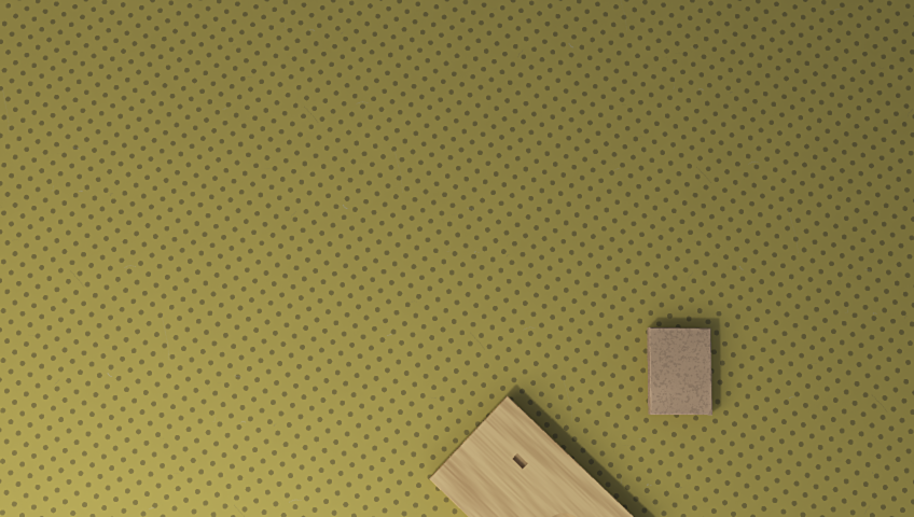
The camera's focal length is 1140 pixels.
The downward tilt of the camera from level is 83°.
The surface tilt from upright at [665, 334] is 89°.
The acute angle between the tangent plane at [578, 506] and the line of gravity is 90°.
